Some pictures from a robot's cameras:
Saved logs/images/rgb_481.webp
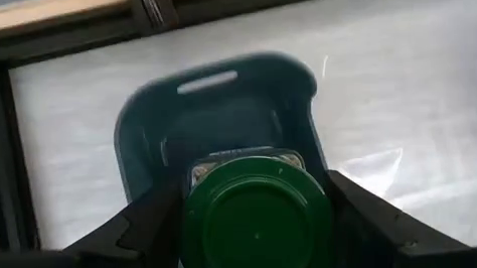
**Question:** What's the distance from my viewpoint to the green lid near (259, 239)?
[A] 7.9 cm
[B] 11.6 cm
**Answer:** A

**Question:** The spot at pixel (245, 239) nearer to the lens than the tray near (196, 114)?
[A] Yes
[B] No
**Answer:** A

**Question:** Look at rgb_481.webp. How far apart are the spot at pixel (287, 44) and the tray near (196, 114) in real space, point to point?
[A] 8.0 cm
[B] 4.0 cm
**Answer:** A

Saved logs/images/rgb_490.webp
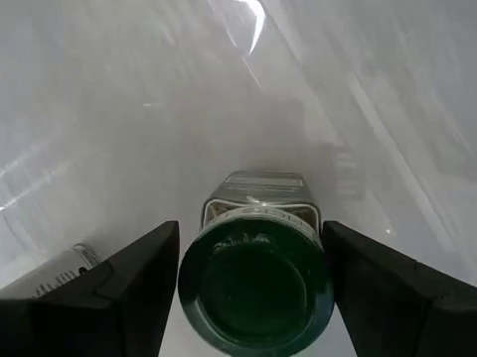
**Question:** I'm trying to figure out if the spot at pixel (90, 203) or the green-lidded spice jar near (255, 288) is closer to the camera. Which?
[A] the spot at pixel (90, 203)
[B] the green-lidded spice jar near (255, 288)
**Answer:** B

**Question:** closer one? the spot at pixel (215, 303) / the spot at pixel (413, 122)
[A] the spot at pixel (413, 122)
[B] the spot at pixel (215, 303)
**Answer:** B

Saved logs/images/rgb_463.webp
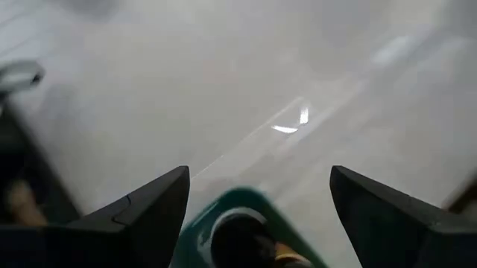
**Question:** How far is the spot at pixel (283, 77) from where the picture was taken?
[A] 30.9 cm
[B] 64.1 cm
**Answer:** A

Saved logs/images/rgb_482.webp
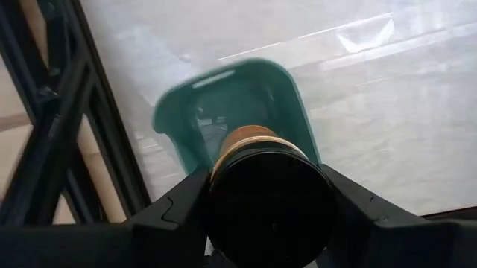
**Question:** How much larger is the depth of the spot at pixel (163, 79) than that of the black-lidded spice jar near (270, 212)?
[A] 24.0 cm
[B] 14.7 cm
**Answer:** B

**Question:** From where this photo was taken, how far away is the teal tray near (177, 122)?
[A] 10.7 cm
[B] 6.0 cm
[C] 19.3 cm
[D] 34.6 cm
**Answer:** C

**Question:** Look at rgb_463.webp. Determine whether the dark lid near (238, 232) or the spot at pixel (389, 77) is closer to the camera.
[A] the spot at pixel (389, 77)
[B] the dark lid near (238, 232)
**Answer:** B

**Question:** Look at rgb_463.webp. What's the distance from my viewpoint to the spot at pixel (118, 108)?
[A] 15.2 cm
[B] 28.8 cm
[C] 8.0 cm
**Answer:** B

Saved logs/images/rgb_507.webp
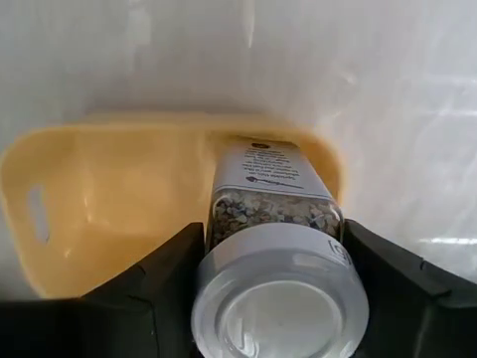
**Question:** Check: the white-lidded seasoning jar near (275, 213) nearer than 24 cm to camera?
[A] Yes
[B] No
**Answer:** A

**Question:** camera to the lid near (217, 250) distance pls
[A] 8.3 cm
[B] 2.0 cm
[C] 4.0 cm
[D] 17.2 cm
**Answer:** A

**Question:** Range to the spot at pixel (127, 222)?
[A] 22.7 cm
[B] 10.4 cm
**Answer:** A

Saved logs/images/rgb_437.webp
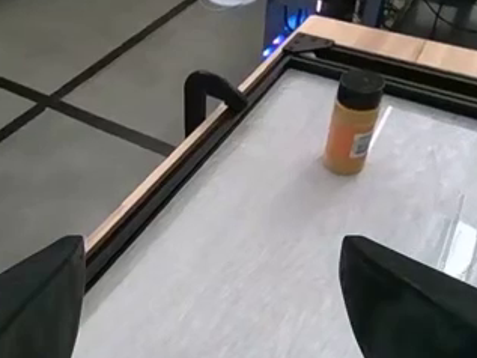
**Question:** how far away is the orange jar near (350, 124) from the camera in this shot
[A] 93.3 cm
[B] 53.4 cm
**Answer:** B

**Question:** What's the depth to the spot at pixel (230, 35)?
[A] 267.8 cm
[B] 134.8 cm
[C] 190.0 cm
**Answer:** A

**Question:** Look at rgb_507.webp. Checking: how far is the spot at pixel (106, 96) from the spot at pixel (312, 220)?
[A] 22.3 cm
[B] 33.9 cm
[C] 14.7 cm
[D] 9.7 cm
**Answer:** C

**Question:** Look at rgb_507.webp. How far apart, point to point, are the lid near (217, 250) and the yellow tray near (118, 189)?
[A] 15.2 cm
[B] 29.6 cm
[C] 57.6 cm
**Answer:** A

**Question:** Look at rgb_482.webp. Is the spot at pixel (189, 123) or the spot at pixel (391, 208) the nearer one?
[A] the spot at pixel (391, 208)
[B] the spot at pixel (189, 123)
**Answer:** A

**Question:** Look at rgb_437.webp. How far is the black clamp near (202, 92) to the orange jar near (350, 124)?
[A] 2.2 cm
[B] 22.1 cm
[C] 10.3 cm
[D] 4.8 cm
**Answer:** B

